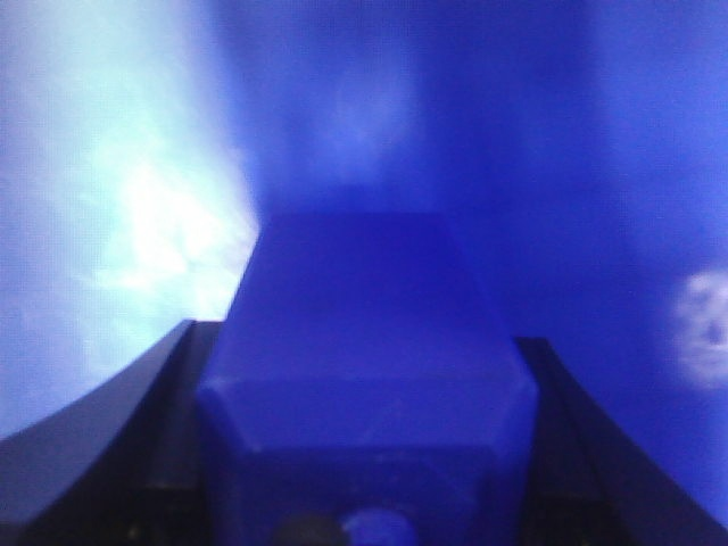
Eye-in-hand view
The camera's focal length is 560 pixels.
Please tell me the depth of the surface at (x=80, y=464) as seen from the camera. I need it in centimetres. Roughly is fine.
approx. 7 centimetres

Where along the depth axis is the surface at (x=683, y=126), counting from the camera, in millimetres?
approx. 148 millimetres

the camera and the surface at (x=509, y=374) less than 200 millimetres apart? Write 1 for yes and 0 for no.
1

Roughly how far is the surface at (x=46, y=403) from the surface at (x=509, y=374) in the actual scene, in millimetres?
approx. 144 millimetres

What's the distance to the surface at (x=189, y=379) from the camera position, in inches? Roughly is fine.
approx. 4 inches

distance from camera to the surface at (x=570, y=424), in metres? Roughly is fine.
approx. 0.09 metres

